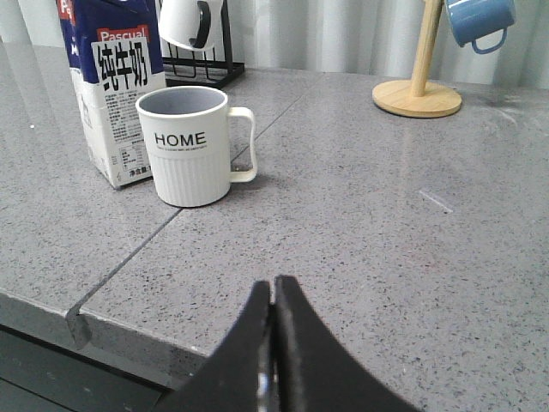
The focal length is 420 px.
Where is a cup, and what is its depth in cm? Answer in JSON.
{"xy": [184, 119], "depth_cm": 35.8}
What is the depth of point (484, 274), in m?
0.327
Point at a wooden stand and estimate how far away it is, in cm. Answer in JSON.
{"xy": [414, 98], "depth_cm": 62.0}
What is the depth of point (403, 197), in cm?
41.9
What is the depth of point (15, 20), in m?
1.014
